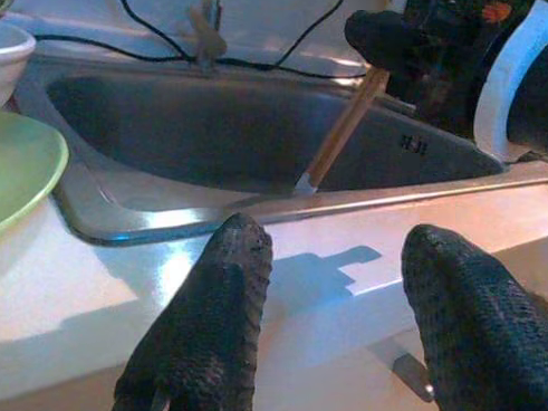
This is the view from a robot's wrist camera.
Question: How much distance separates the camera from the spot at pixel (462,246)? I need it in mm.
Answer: About 83mm

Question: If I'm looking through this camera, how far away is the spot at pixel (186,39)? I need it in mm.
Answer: About 639mm

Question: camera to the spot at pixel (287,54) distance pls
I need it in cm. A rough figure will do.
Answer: About 75cm

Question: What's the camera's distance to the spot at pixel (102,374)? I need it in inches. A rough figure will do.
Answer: About 6in

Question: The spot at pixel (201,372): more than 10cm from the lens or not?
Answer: No

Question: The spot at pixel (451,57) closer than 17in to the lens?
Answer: Yes

